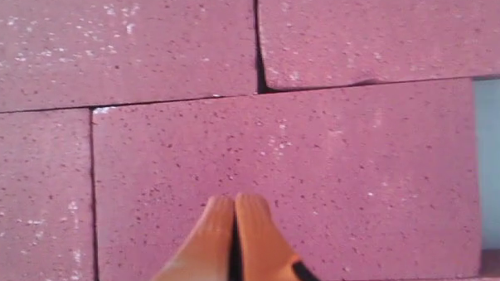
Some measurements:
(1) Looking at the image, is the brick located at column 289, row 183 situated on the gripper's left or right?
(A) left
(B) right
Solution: (B)
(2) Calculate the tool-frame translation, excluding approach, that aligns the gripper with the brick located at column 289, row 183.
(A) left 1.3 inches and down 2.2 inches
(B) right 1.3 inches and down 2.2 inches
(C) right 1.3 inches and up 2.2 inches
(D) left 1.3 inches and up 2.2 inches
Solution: (B)
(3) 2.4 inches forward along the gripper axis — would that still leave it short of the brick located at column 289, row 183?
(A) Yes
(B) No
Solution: (A)
